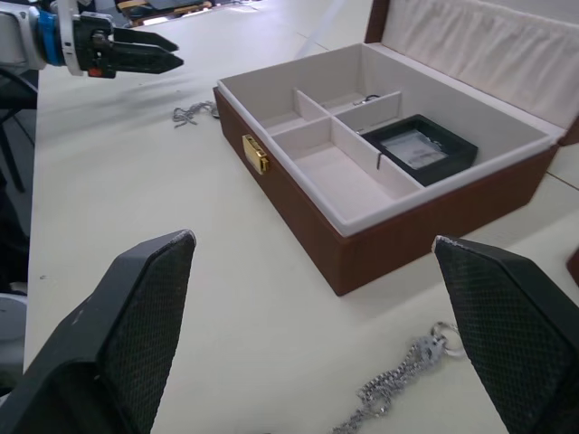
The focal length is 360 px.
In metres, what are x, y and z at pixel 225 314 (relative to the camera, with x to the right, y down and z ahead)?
(-0.038, 0.060, 0.215)

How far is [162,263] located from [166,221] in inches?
8.23

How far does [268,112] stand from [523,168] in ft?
0.76

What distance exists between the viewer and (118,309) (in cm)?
6.2

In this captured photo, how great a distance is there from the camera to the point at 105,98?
0.45 metres

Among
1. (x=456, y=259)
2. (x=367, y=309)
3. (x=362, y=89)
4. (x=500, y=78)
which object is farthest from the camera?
(x=362, y=89)

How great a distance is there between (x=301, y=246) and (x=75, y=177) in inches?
9.05

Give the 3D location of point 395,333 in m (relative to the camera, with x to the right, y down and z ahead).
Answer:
(0.061, 0.066, 0.198)

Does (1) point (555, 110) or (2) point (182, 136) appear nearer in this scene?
(1) point (555, 110)

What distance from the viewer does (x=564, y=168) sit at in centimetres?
28.8

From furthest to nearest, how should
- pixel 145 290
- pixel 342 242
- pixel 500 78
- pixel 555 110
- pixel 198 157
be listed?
pixel 198 157 > pixel 500 78 > pixel 555 110 > pixel 342 242 > pixel 145 290

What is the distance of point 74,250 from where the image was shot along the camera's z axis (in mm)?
262

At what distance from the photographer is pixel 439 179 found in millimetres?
271

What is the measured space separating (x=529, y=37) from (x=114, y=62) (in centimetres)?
39.2

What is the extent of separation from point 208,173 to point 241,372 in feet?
0.61

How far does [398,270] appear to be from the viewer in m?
0.23

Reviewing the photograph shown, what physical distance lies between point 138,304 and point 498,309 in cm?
7.3

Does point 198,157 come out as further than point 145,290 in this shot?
Yes

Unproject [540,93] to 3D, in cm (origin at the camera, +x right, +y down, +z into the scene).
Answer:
(18.0, -8.8, 24.7)

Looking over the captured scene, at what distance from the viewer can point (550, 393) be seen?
0.202 feet

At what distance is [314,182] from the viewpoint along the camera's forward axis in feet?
0.95

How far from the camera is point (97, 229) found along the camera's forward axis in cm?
27.6

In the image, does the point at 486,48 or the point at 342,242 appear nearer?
the point at 342,242
